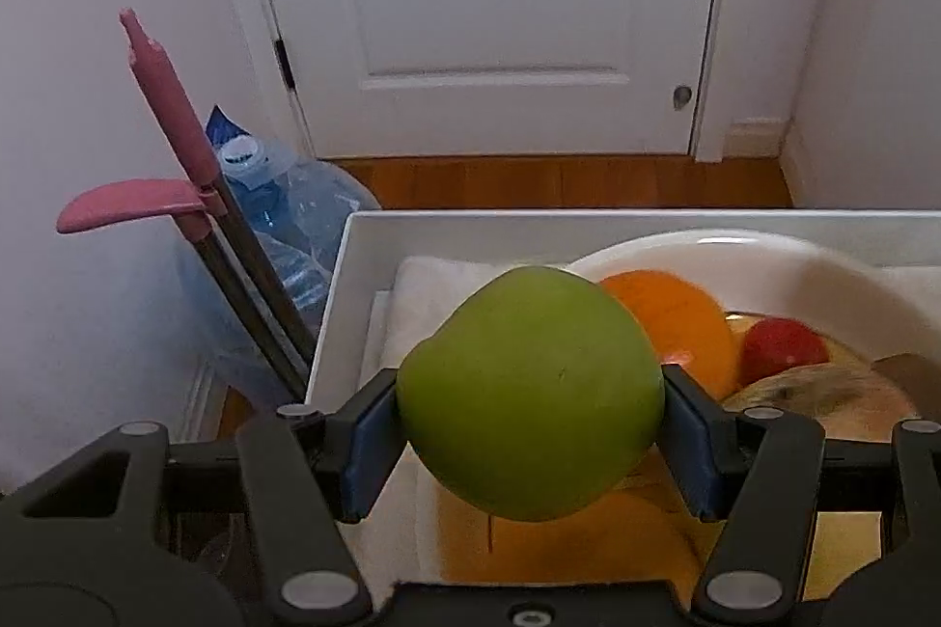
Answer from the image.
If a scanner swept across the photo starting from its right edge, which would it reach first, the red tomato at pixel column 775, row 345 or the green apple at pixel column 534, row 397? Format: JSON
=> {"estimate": "the red tomato"}
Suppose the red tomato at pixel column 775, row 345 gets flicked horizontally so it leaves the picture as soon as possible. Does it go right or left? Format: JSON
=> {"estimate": "right"}
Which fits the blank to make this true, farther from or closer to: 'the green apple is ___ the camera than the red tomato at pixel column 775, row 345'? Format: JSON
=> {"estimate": "closer to"}
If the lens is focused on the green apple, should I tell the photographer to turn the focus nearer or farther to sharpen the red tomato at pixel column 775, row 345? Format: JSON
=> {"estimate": "farther"}
